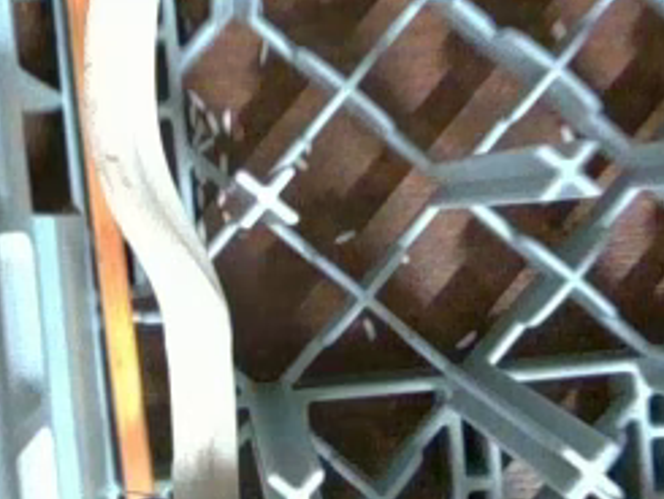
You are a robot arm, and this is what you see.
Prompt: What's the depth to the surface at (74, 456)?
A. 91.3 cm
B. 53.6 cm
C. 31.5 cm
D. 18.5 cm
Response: D. 18.5 cm

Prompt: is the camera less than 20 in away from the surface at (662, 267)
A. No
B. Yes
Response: B. Yes

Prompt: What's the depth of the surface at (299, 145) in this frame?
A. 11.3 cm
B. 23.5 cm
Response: B. 23.5 cm

